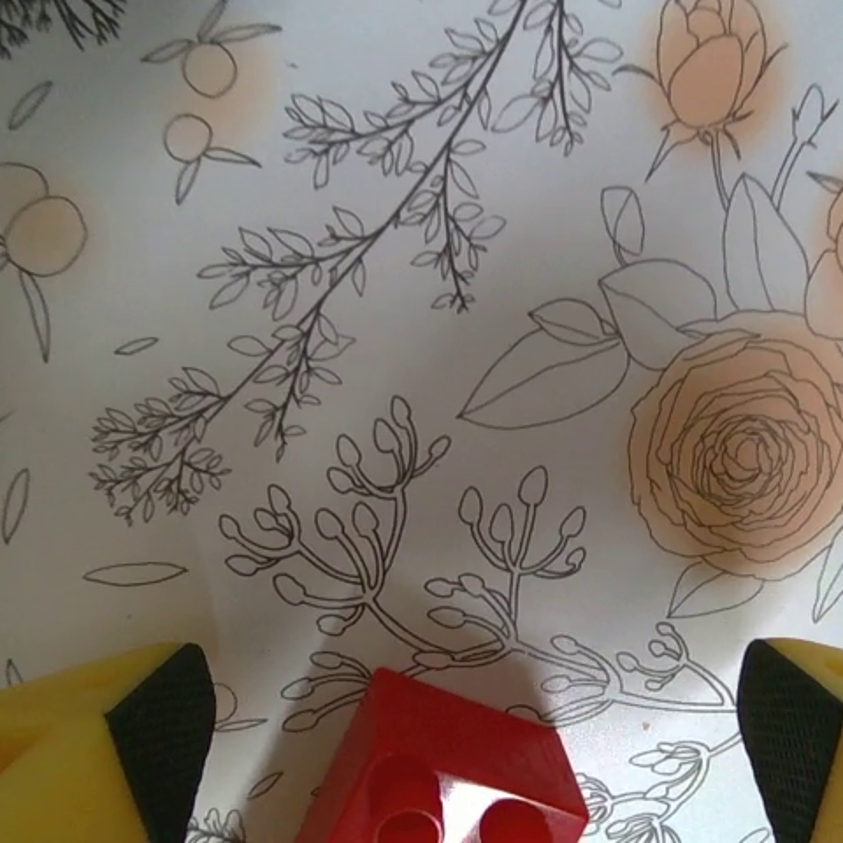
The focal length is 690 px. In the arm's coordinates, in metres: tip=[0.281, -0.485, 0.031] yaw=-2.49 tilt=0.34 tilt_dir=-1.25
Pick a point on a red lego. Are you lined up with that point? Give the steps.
Red lego: pixel (431, 764)
Spot straight below the gripper: (466, 638)
Offset right in the image ≈ -0.007 m
Offset up in the image ≈ -0.009 m
Image right, in the arm's axes = (cos(yaw), sin(yaw)) = (cos(-2.49), sin(-2.49)) = (-0.795, -0.606)
Image up, in the arm's axes = (-sin(yaw), cos(yaw)) = (0.606, -0.795)
Move = offset right × image right + offset up × image up = -0.007 × (-0.795, -0.606) + (-0.009) × (0.606, -0.795) = (0.000, 0.011) m
Goal = tip + move = (0.281, -0.485) + (0.000, 0.011) = (0.281, -0.474) m
Length of the move = √(0.000² + 0.011²) = 0.011 m
Lined up (within 0.02 m)? 0.011 < 0.02, so yes
